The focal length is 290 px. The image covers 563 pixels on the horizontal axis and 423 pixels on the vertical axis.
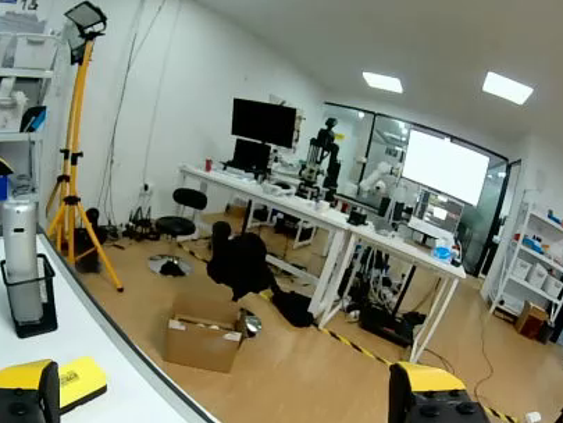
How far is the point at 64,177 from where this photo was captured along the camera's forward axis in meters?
1.71

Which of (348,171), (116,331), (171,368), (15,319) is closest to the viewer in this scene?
(15,319)

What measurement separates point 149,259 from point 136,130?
4.223 ft

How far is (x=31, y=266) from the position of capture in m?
0.28

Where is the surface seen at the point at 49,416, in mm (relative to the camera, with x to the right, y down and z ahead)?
(-66, 61, 50)

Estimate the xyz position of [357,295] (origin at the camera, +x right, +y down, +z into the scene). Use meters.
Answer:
(0.703, 0.726, 2.490)

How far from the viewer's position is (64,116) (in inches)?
71.25

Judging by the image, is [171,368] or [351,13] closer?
[171,368]

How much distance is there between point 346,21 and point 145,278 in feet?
10.74

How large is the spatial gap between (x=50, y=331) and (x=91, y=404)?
15.2 centimetres

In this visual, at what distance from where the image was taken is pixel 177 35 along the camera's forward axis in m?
2.56

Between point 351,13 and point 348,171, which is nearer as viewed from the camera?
point 351,13

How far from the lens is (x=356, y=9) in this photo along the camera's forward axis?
2410 millimetres

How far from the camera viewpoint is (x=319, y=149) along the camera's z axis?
3829 mm

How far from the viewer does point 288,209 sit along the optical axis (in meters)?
1.95

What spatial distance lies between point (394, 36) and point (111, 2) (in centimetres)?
290.5

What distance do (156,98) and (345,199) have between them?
2238 mm

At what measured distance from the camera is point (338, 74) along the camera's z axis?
4642mm

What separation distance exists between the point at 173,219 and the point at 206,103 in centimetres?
168.0

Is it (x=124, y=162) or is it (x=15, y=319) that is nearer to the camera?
(x=15, y=319)

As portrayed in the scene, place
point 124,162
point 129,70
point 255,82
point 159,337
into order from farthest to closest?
point 255,82, point 124,162, point 129,70, point 159,337

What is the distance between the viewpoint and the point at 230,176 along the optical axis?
7.863ft

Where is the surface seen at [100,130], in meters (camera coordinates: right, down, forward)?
(-1.568, -0.776, 2.192)
